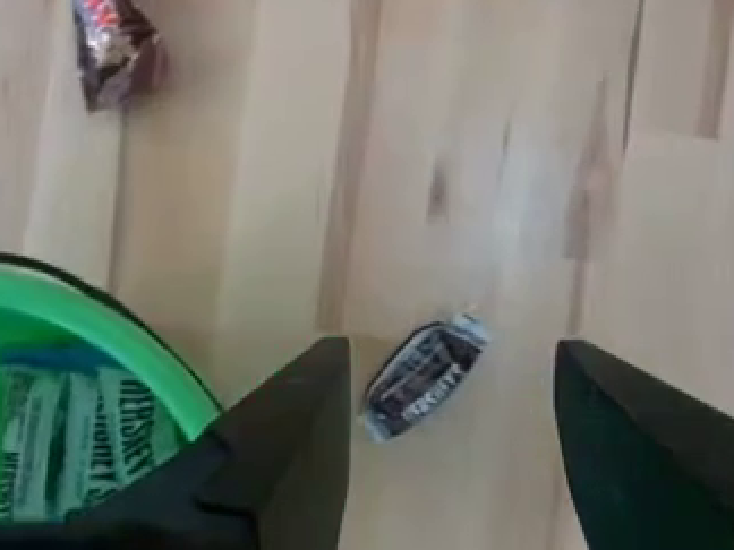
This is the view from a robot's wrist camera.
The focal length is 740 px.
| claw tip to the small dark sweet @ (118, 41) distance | 25.0 centimeters |
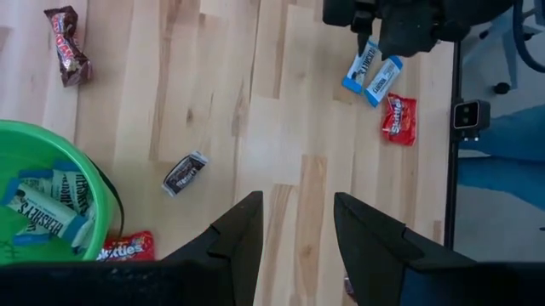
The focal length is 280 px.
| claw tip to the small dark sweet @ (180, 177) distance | 29.4 centimeters |
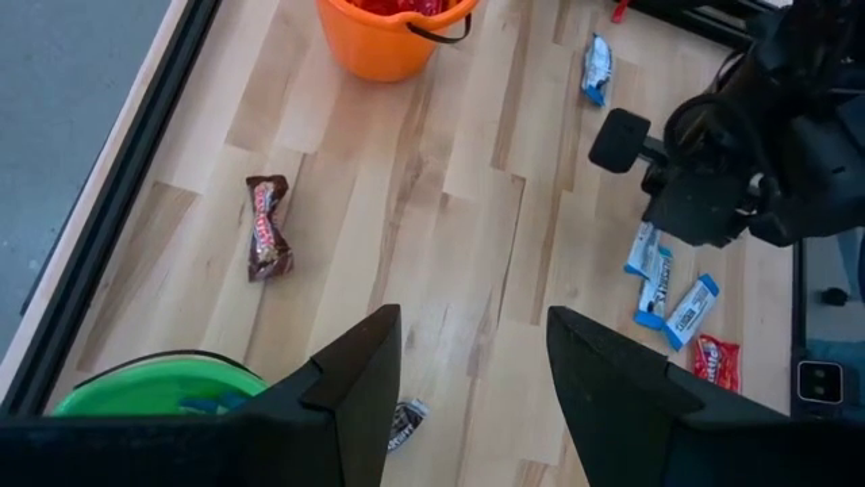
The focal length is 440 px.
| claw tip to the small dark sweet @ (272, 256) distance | 31.9 centimeters |
